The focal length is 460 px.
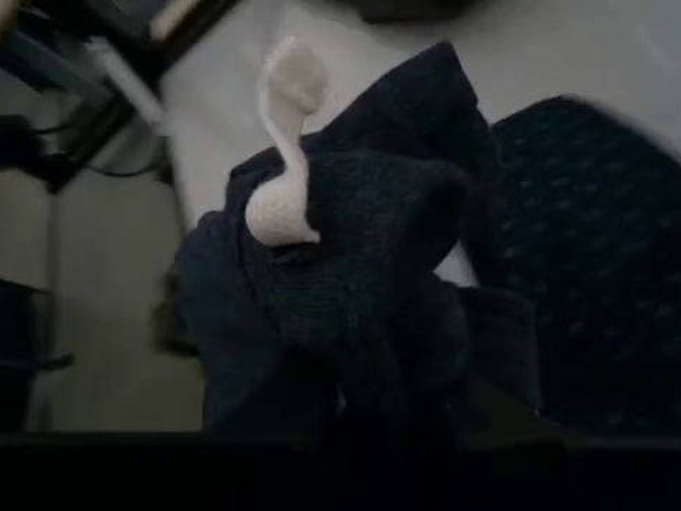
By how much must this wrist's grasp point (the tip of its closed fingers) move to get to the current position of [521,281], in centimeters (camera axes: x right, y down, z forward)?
(9.8, -0.4, 15.7)

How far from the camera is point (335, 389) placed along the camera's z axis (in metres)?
0.08

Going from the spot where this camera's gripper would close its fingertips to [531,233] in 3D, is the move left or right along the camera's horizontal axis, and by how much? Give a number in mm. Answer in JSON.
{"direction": "right", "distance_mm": 108}

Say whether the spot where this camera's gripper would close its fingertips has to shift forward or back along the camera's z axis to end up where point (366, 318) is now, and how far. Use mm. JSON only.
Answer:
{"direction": "back", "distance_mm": 32}

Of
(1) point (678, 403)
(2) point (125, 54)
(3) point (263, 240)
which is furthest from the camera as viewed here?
(2) point (125, 54)

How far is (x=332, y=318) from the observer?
7.8cm

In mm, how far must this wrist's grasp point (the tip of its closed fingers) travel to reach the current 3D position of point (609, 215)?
215

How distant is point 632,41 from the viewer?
31.6cm

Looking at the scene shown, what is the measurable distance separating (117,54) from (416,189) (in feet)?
2.14

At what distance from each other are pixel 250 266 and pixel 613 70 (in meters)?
0.33

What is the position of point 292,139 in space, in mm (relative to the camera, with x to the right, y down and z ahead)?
(-9, -22, 88)

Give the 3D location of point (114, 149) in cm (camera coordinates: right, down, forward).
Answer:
(-36.3, -17.0, 71.4)

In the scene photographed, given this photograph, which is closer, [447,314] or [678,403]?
[447,314]

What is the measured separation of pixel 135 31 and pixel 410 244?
692mm

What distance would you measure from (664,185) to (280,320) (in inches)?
10.36

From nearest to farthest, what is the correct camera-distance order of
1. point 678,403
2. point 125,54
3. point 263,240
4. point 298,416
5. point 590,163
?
point 298,416, point 263,240, point 678,403, point 590,163, point 125,54

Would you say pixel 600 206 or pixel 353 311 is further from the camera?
pixel 600 206

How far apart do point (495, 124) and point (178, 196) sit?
15.33 inches

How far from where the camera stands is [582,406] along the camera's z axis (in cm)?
22.5

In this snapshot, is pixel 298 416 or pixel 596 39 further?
pixel 596 39

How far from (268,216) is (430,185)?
3.0cm

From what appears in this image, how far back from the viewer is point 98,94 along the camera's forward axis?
0.70 metres

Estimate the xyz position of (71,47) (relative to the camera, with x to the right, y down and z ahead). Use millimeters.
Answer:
(-373, -289, 612)

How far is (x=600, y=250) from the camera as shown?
25.5 centimetres

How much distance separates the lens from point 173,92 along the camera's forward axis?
0.64m

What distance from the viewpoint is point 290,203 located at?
0.08 meters

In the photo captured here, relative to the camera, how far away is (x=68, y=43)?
0.60 meters
